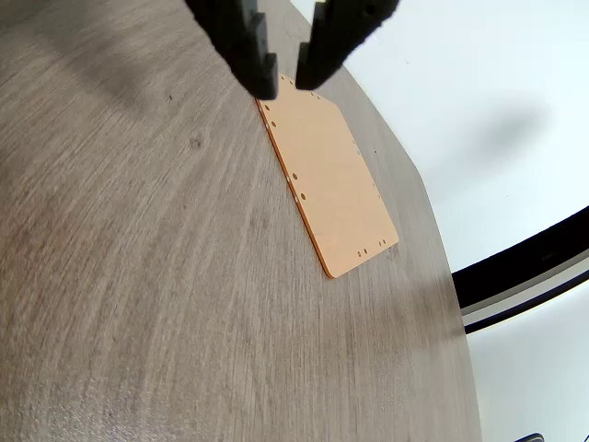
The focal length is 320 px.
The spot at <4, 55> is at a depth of 11.4 cm.
